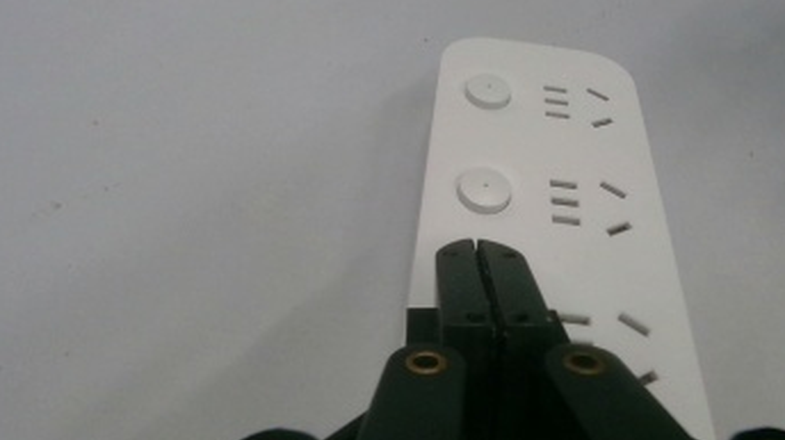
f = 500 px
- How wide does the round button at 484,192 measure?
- 14 mm, roughly.
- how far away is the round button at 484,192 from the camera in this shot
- 130 mm or so.
